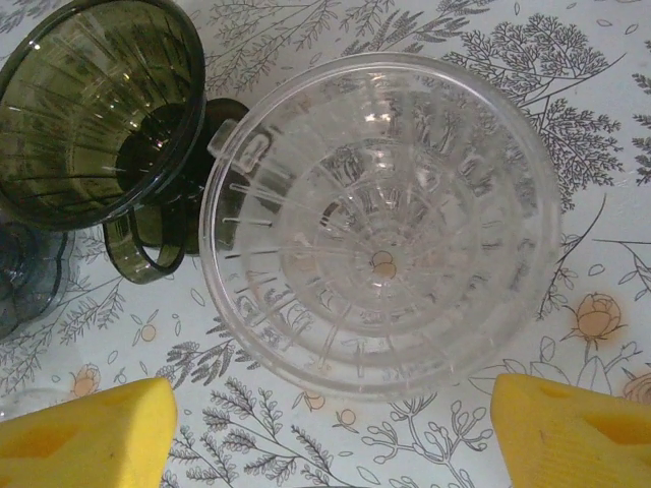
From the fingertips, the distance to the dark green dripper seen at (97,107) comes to 0.179 m.
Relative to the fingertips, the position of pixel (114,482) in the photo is lower.
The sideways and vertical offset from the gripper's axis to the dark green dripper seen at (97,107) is 0.111 m to the left and 0.051 m up.
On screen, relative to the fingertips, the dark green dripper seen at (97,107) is higher.
